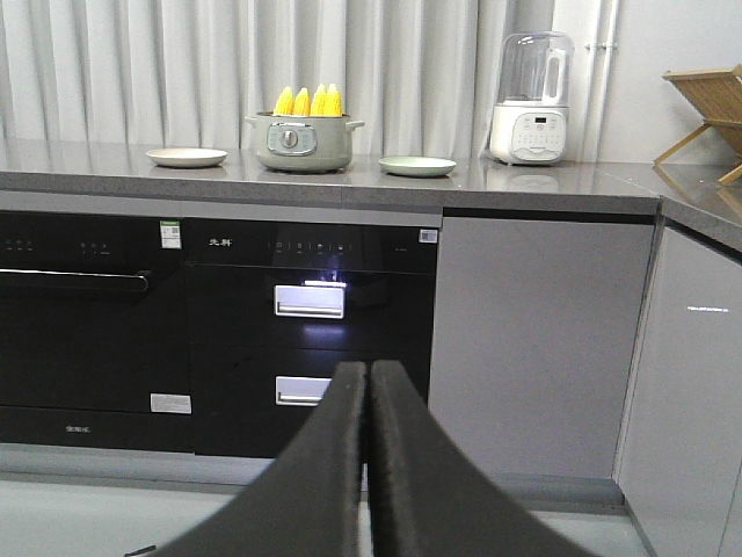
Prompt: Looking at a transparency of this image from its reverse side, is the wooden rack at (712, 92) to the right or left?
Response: left

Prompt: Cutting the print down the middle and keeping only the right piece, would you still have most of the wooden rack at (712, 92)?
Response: yes

